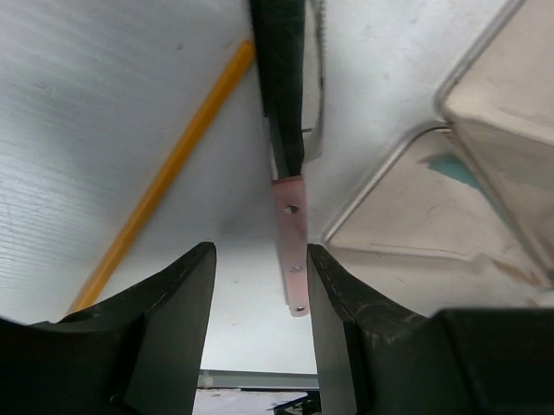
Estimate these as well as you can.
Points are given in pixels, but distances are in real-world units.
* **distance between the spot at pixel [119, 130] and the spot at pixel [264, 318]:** 15.8 cm
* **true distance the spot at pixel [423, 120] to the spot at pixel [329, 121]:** 3.3 cm
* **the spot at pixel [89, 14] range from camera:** 8.1 cm
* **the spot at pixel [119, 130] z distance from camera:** 10.5 cm
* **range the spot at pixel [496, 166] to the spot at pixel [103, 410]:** 10.9 cm
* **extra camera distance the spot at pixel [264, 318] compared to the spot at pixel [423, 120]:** 10.7 cm
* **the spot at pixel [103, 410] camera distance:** 6.2 cm
